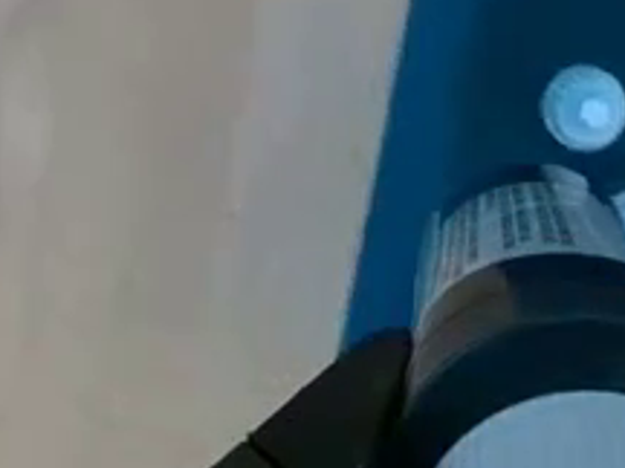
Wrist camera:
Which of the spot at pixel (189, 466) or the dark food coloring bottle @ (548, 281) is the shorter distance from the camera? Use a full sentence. Between the spot at pixel (189, 466) and the dark food coloring bottle @ (548, 281), the one closer to the camera is the dark food coloring bottle @ (548, 281).
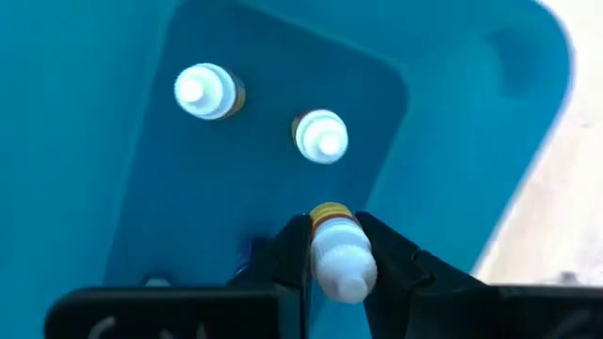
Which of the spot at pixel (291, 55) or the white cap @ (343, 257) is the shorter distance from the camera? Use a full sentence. Between the spot at pixel (291, 55) and the white cap @ (343, 257), the one closer to the camera is the white cap @ (343, 257).
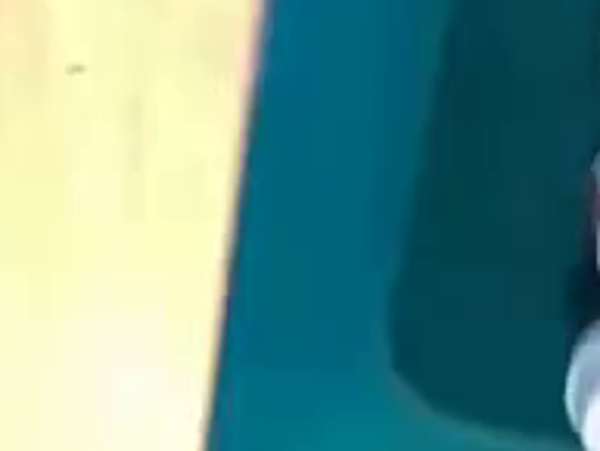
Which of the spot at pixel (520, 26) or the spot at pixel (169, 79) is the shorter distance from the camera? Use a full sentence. Between the spot at pixel (520, 26) and the spot at pixel (169, 79), the one closer to the camera is the spot at pixel (520, 26).
